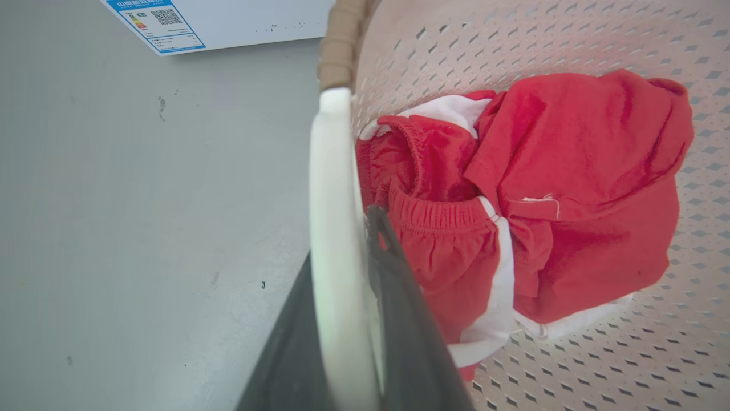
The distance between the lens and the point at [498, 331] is 21 cm.
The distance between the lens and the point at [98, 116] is 41 cm.
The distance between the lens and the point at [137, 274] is 36 cm.
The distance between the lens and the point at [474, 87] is 22 cm.
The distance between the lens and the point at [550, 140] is 20 cm.
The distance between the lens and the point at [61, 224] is 38 cm.
